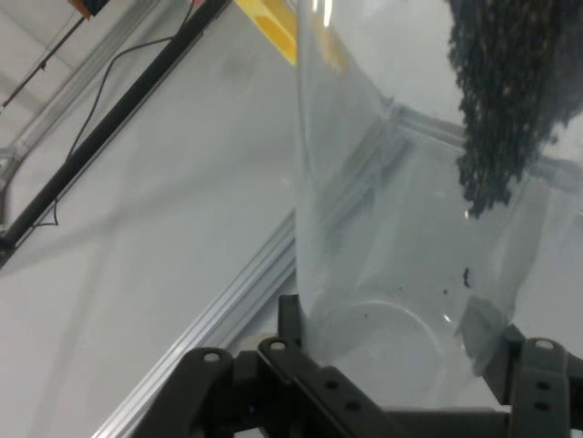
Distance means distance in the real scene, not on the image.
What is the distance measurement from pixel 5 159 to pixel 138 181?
2052 mm

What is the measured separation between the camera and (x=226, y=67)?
1.751 metres

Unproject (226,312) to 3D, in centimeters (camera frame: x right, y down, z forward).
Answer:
(-11.4, 16.4, 95.7)

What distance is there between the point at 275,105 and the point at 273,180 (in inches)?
10.64

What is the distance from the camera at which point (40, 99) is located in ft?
11.430

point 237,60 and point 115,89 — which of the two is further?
point 115,89

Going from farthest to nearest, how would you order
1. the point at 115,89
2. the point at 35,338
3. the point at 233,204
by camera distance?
the point at 115,89 → the point at 35,338 → the point at 233,204

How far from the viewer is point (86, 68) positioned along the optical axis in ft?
10.816

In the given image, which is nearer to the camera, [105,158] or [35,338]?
[35,338]

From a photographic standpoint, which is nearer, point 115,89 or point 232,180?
point 232,180

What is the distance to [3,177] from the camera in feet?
10.470

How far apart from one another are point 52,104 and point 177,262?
8.444ft

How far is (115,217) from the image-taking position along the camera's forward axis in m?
1.672

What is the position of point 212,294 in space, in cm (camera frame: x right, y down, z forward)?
(-16.2, 15.5, 112.2)

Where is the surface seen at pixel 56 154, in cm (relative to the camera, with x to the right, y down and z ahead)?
(-117.7, -31.8, 277.0)

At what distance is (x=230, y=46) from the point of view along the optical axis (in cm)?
182.7

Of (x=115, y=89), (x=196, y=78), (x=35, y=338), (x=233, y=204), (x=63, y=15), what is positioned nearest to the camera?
(x=233, y=204)

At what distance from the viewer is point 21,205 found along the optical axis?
2.694 meters

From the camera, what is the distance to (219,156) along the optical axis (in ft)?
4.730

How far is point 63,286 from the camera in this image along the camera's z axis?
5.443 feet

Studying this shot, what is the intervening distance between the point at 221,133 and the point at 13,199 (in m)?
1.848

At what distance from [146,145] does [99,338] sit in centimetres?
73.4

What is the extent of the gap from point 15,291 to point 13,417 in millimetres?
602
